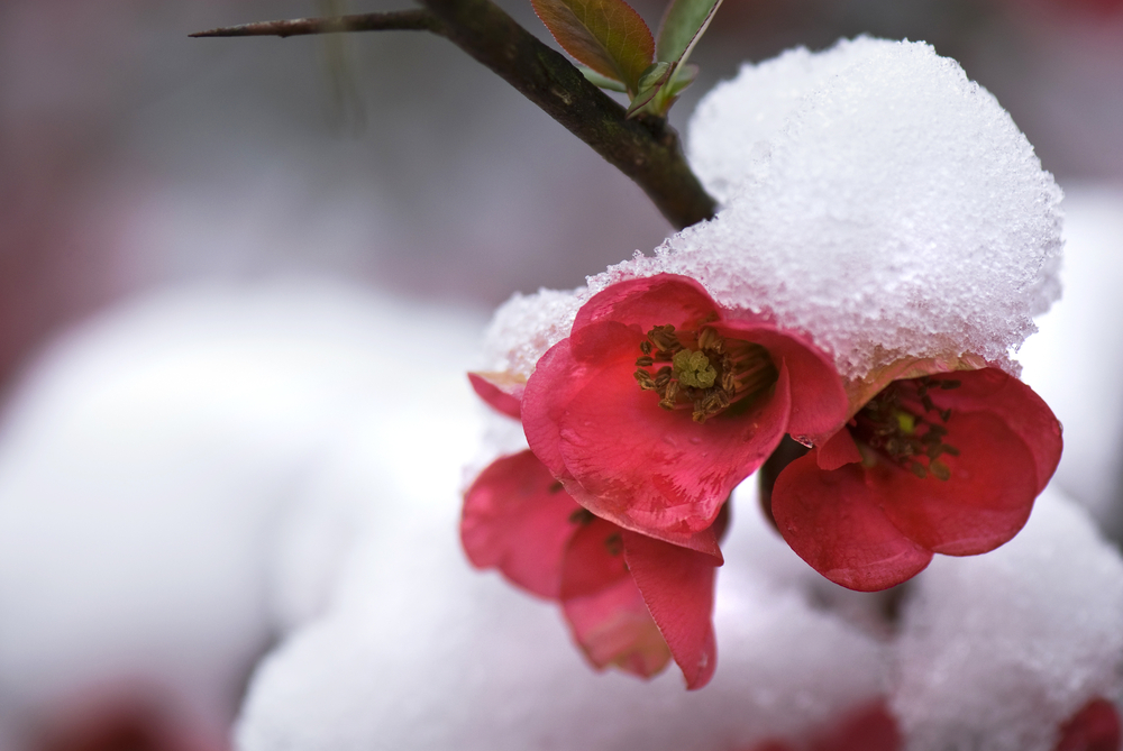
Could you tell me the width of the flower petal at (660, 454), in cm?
Looks like 2.8 centimeters.
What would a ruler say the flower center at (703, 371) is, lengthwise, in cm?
Estimated 1.7 centimeters.
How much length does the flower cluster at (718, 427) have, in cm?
Estimated 7.2 centimeters.
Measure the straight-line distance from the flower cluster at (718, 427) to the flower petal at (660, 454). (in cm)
approx 0.8 centimeters
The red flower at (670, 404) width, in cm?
I'd say 3.7 centimeters.
